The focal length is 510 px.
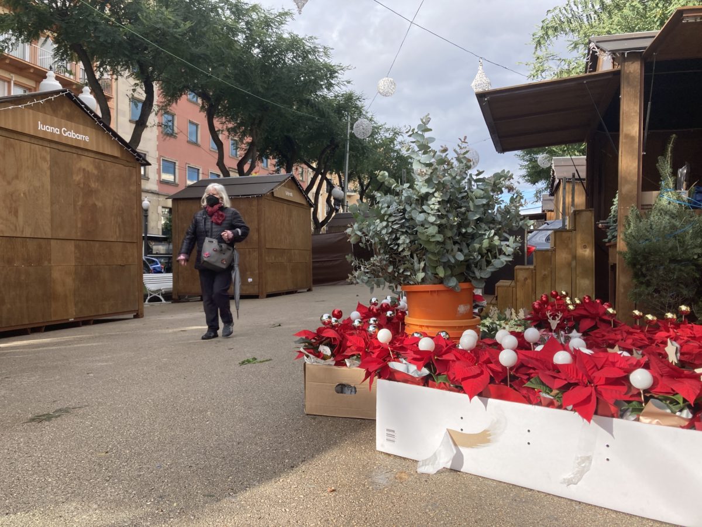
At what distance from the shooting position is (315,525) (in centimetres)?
181

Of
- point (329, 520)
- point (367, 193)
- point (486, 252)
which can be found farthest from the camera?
point (367, 193)

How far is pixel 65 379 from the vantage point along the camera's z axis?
4023mm

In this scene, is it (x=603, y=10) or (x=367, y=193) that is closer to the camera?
(x=603, y=10)

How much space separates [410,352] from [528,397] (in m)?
0.58

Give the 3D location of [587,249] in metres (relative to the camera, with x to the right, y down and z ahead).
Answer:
(2.41, -0.15, 5.15)

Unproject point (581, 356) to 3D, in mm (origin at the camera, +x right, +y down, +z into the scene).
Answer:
(926, 372, 2033)

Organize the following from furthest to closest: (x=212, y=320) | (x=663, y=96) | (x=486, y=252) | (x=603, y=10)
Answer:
(x=603, y=10) → (x=663, y=96) → (x=212, y=320) → (x=486, y=252)

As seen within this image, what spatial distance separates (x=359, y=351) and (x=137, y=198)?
21.7 ft

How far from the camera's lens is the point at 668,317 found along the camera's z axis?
2.95 metres

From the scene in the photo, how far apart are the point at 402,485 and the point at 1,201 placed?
6.03 metres

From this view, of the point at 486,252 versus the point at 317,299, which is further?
the point at 317,299

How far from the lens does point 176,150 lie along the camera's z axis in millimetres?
33969

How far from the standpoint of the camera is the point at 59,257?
6.76 m

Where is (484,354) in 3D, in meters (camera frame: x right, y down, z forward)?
(0.61, 0.42, 2.31)

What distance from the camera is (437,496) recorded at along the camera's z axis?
2.00 metres

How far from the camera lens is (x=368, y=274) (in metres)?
3.14

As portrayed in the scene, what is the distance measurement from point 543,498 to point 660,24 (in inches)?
688

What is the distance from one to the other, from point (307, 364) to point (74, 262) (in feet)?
17.9

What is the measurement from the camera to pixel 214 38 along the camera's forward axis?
15875 millimetres

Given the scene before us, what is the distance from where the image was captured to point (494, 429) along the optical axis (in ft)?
6.89

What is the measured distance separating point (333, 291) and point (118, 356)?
9022 millimetres

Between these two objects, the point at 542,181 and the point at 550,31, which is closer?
the point at 550,31
